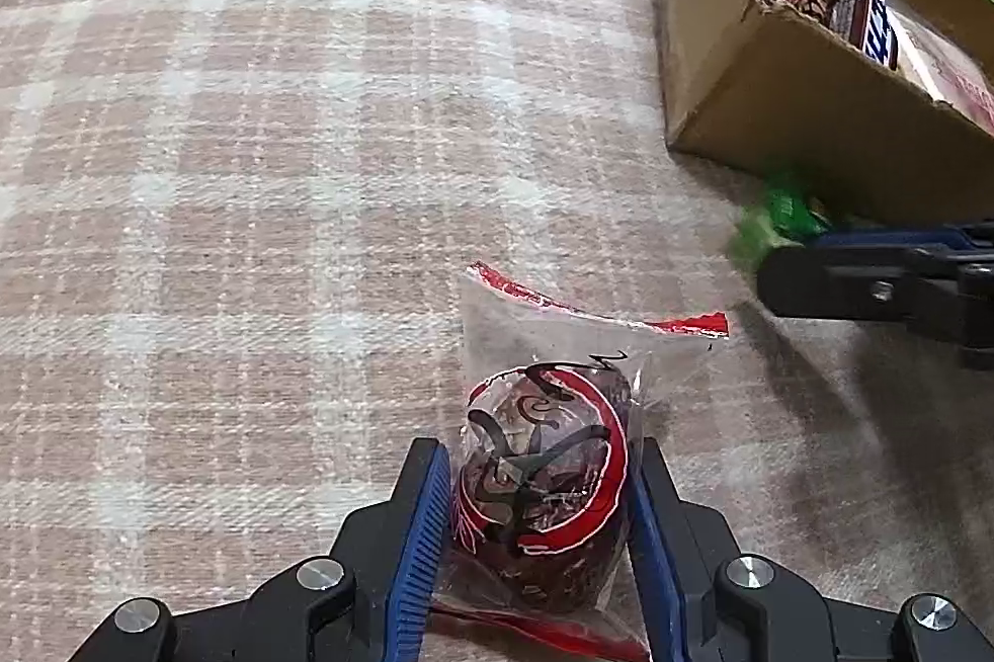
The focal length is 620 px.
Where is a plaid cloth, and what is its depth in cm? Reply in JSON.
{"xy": [99, 301], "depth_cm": 11.6}
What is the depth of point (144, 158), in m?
0.13
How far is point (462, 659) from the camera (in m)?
0.11
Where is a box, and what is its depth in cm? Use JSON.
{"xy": [762, 90], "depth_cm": 16.3}
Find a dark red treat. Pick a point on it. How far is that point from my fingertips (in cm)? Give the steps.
Where the fingertips would meet: at (534, 458), depth ~ 13.1 cm
Dark red treat: at (537, 506), depth ~ 9.5 cm
Ahead = object depth - fingertip depth = 9.5 - 13.1 = -3.6 cm
Right of the fingertips ~ 0.1 cm
Down from the fingertips ~ -0.1 cm
Distance = sqrt(ahead**2 + right**2 + down**2) = sqrt((-3.6)**2 + 0.1**2 + (-0.1)**2) = 3.6 cm
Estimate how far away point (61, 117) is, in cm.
13.1
